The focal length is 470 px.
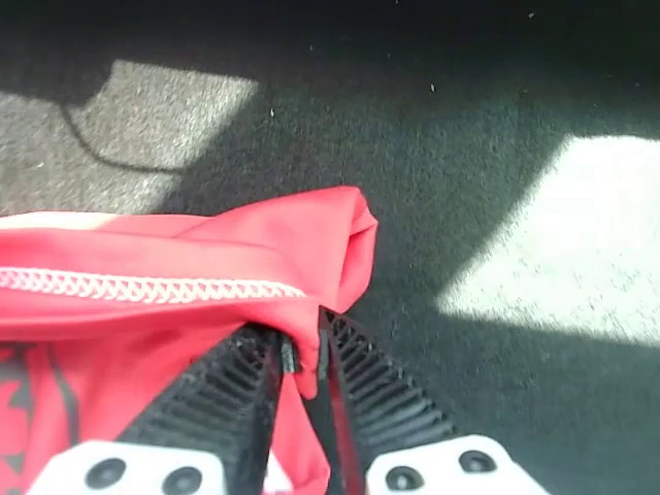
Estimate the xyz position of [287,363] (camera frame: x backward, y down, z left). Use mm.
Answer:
(-119, 31, 9)

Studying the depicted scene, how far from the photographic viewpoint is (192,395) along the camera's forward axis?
0.093 metres

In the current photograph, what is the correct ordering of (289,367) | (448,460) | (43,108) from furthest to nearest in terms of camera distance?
(43,108) → (289,367) → (448,460)

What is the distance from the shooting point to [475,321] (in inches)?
8.36

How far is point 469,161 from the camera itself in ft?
0.705

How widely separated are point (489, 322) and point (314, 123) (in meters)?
0.120

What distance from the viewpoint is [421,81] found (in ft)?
0.706

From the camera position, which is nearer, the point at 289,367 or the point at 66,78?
the point at 289,367

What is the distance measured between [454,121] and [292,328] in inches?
5.54

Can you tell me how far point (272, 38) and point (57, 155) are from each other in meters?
0.110

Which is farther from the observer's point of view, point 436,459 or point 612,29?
point 612,29

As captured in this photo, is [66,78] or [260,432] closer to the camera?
[260,432]

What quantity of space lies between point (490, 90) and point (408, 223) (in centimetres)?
7.2

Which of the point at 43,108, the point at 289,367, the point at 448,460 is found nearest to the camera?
the point at 448,460

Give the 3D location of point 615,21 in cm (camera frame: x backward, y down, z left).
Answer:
(-21.7, -10.2, -13.5)

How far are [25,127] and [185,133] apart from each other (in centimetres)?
7.1

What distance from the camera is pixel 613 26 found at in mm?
217

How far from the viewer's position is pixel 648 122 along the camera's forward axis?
0.709 ft

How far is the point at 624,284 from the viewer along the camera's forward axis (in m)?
0.215

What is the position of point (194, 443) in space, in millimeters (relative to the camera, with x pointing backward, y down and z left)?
(-82, 35, 23)

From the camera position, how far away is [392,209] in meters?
0.213

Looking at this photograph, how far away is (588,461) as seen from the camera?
0.690ft

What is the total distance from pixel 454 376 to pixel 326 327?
0.371ft
